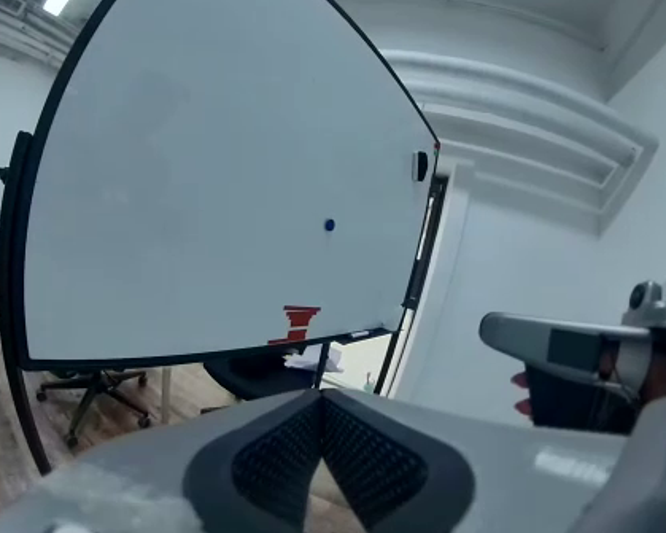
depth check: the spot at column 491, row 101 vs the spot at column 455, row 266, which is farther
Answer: spot at column 455, row 266
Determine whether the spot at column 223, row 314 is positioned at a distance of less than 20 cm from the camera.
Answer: No.
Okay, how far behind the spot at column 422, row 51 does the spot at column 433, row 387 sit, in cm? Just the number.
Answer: 49.1
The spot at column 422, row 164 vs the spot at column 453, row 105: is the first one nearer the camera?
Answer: Yes.
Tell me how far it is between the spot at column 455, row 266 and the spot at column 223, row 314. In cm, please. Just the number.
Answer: 130.4
